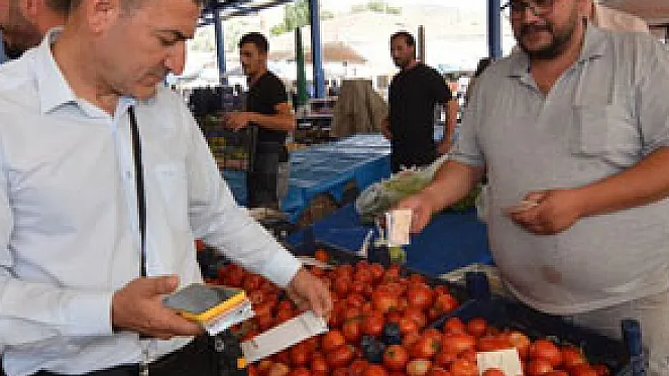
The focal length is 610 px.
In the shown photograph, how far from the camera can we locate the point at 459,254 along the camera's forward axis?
11.8ft

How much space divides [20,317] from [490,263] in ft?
9.09

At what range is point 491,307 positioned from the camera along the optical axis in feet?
7.23

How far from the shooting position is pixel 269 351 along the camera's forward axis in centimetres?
187

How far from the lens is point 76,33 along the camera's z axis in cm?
139

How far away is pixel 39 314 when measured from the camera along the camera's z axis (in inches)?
48.5

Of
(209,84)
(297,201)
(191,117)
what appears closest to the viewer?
(191,117)

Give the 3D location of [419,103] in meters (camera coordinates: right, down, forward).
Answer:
(0.73, -0.73, 5.22)

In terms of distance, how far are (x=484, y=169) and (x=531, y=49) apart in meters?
0.60

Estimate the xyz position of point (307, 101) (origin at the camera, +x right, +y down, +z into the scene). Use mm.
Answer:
(-746, -2388, 16585)

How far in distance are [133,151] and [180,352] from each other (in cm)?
57

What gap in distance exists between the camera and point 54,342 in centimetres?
128

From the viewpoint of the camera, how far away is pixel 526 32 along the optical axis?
6.57 ft

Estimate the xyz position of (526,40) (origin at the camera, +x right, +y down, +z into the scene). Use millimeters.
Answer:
(643, -494, 2014)

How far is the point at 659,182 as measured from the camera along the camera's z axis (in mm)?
1860

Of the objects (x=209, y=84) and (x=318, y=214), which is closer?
(x=318, y=214)

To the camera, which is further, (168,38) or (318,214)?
(318,214)

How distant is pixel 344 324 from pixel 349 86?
7429 mm

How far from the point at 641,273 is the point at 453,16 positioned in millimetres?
19054

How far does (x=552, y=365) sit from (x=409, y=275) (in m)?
0.95

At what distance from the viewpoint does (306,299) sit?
190 cm

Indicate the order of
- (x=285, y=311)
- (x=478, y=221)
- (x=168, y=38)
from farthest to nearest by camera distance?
(x=478, y=221) → (x=285, y=311) → (x=168, y=38)

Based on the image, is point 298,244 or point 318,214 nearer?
point 298,244
